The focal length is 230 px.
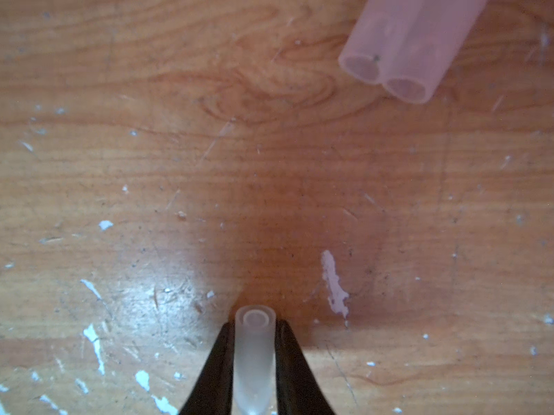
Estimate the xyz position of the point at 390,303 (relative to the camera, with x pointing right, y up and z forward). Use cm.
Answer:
(4.6, -3.7, 10.1)

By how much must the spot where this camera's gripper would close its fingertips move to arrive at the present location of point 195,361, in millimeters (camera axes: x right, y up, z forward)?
(-25, -13, 3)

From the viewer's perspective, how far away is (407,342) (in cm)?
10.6

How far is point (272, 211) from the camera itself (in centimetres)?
8.8

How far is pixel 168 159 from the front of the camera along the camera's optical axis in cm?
8.0

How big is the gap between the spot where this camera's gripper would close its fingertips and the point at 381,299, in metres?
0.05

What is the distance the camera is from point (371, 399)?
0.364 ft

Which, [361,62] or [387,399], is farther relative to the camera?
[387,399]

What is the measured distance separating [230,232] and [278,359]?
0.04 meters

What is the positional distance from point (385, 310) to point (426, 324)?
0.02 metres

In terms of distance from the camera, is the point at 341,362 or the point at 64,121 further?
the point at 341,362

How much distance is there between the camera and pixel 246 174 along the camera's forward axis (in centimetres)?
8.4

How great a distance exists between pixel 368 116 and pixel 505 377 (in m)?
0.12

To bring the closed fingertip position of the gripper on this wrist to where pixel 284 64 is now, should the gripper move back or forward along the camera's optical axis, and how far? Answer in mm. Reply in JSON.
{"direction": "back", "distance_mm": 18}

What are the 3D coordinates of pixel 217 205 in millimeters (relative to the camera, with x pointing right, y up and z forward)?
(-23, 1, 85)

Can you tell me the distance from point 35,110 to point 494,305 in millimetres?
188

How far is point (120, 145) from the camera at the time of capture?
7.8cm

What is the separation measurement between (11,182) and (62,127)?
2.9 cm

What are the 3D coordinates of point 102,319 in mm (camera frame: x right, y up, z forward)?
(-73, -43, 91)

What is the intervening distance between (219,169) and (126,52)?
0.154ft

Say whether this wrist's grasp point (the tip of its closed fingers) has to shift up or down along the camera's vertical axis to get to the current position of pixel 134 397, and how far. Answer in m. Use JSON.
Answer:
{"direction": "down", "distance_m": 0.032}

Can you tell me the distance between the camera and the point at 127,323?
0.09m

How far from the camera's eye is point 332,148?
0.278ft

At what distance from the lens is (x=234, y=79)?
77mm

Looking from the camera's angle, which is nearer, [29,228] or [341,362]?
[29,228]
